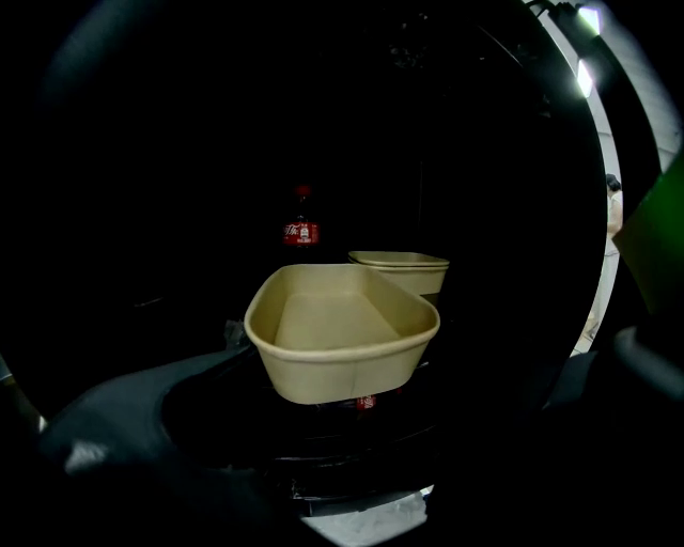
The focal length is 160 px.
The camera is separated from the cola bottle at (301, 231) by 21 centimeters.
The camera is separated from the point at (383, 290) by 16 centimeters.
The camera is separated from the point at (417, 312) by 12 centimeters.
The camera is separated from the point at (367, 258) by 31 centimeters.
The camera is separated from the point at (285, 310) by 16 centimeters.
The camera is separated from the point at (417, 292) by 23 centimeters.
